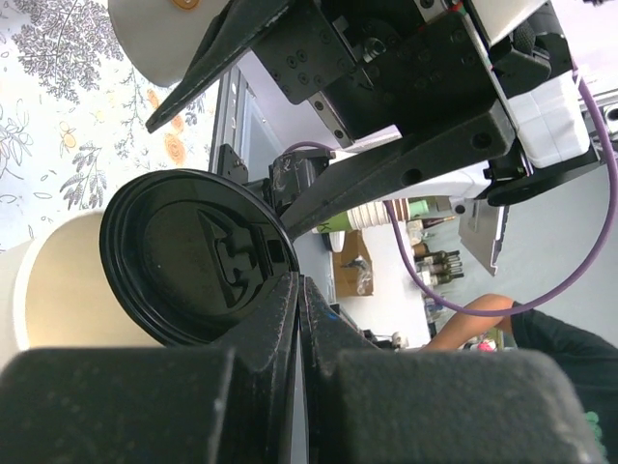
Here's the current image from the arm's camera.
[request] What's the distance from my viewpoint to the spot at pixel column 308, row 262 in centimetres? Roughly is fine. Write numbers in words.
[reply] Eighty-two centimetres.
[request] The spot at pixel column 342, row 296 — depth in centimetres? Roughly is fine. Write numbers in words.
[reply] Two hundred twenty centimetres.
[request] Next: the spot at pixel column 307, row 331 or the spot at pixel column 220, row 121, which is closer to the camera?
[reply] The spot at pixel column 307, row 331.
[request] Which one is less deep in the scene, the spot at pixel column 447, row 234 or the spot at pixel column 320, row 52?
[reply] The spot at pixel column 320, row 52.
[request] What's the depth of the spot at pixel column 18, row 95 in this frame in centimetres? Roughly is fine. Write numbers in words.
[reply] Twenty-six centimetres.
